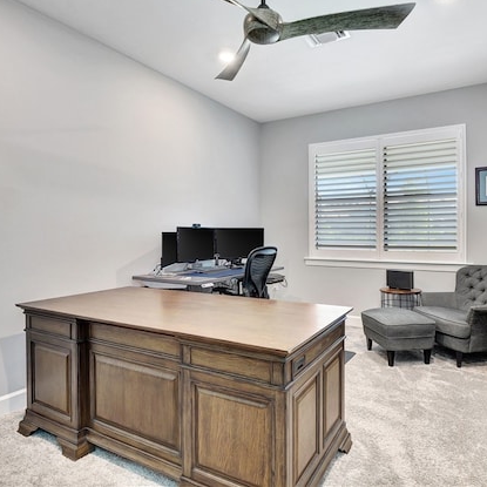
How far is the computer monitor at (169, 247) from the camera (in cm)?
374.8
